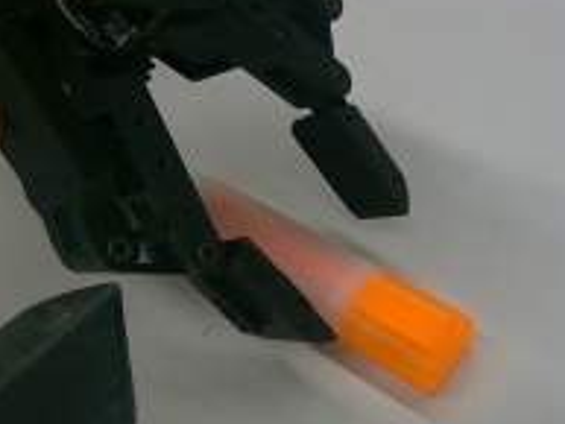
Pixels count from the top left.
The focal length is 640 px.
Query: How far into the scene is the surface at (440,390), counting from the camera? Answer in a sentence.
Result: The distance between the lens and the surface at (440,390) is 185 millimeters.
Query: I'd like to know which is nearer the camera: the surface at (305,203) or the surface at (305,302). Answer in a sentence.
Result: Looking at the surface at (305,203) and the surface at (305,302), what sits nearer the lens is the surface at (305,302).
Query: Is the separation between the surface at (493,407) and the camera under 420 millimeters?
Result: Yes
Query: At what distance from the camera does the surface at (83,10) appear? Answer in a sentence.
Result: By my estimate, the surface at (83,10) is 141 millimeters from the camera.
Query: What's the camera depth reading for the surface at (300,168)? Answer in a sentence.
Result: The surface at (300,168) appears at a camera distance of 255 millimeters.
